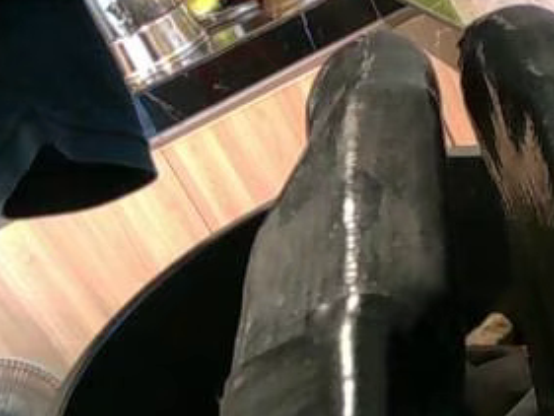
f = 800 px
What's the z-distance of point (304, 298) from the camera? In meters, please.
It's 0.062 meters away.
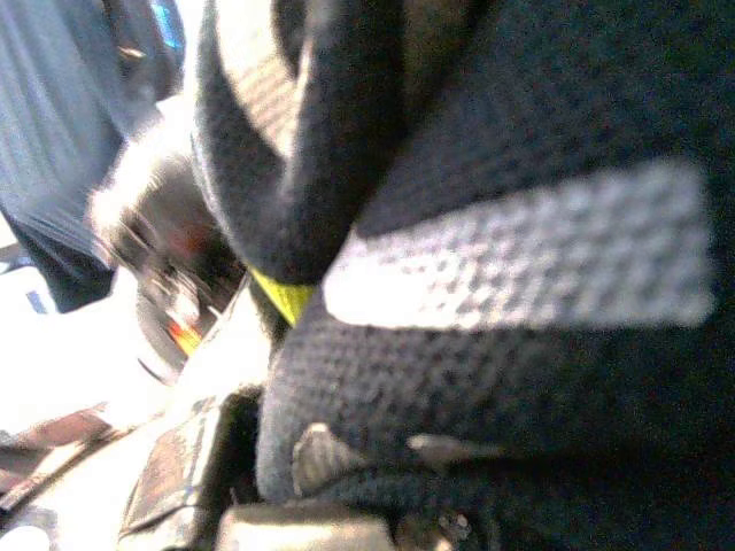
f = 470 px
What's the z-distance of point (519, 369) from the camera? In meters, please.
It's 0.047 meters away.
